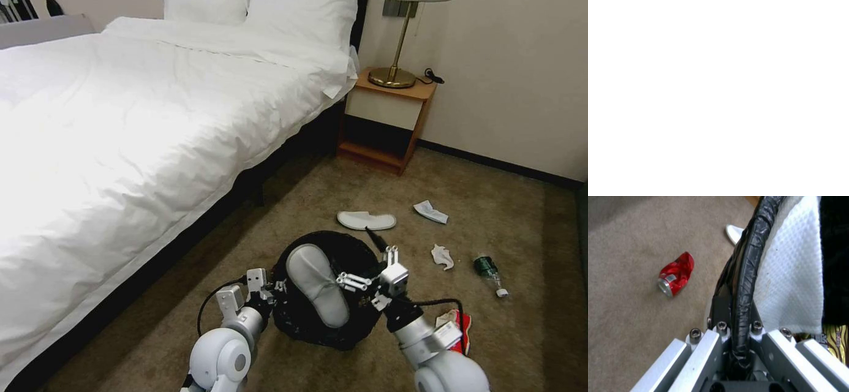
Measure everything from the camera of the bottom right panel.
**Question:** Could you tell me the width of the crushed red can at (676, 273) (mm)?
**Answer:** 78

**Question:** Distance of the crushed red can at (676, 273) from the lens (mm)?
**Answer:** 404

